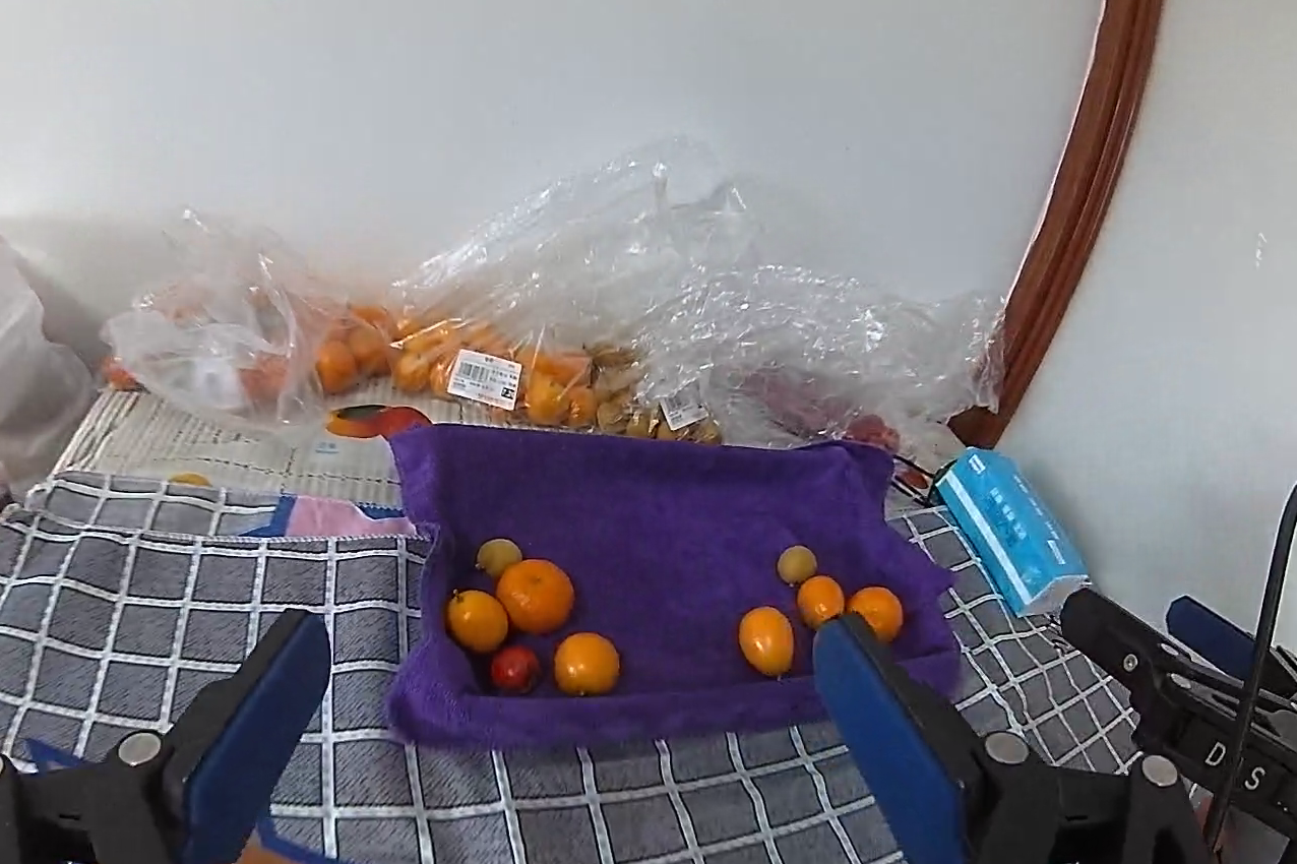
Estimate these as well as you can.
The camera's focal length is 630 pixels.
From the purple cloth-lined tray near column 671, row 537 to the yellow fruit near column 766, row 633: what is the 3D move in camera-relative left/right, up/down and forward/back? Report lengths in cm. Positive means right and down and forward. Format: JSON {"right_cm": 4.3, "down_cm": 4.4, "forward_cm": -8.6}
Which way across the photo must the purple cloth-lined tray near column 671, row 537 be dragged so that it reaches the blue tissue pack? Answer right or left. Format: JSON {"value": "right"}
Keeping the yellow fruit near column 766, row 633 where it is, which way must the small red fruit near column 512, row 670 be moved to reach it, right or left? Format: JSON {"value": "right"}
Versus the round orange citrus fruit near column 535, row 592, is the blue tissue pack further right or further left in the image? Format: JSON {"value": "right"}
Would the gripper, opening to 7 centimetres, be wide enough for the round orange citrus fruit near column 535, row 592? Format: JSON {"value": true}
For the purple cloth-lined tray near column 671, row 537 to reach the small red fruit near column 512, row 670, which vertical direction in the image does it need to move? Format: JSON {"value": "down"}
